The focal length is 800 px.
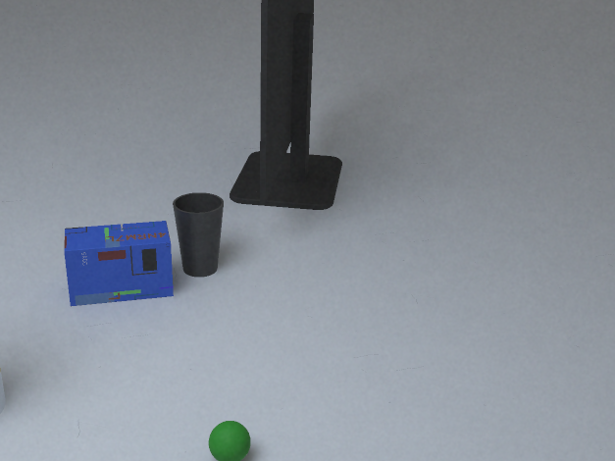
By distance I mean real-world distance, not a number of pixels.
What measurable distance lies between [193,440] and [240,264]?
36.1 centimetres

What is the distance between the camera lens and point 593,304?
3.437ft

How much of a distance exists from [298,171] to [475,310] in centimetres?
44.0

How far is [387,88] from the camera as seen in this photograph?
74.93 inches

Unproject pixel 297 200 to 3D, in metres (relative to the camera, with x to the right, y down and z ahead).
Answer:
(-0.016, -0.048, 1.287)

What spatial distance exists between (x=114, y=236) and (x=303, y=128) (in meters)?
0.423

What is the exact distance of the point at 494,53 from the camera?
2.248m

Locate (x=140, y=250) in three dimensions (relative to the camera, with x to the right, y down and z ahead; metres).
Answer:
(-0.206, 0.025, 0.990)

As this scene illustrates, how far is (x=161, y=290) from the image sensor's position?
1.022 meters

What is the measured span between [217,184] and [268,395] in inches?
22.54

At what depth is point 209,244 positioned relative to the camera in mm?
1055

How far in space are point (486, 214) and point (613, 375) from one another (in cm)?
42.6

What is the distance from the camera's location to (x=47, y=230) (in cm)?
118.4

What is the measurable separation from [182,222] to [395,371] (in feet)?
1.107

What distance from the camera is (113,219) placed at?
122.7 centimetres

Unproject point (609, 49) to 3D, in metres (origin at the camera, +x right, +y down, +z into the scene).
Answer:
(0.876, -0.525, 2.335)

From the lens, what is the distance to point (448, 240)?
3.933 feet

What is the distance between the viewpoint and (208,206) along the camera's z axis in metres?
1.086
